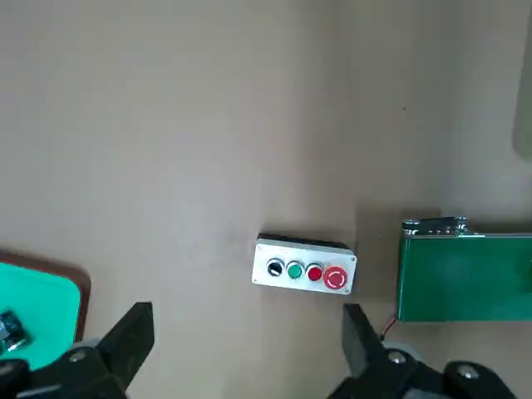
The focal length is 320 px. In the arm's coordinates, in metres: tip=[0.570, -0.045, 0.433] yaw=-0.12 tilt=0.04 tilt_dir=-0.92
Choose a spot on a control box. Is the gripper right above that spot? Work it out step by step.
Control box: at (309, 265)
Spot straight below the gripper: (260, 195)
Offset right in the picture ~ 0.081 m
Offset up in the picture ~ -0.109 m
Picture right, in the arm's axes = (cos(yaw), sin(yaw)) = (cos(-0.12), sin(-0.12)) = (0.993, -0.120)
Picture up, in the arm's axes = (-sin(yaw), cos(yaw)) = (0.120, 0.993)
Move = offset right * picture right + offset up * picture up = 0.081 * (0.993, -0.120) + (-0.109) * (0.120, 0.993) = (0.067, -0.118) m
Goal = tip + move = (0.570, -0.045) + (0.067, -0.118) = (0.637, -0.163) m
Distance to move = sqrt(0.067**2 + (-0.118)**2) = 0.136 m
Lined up (within 0.02 m)? 0.136 >= 0.02, so no
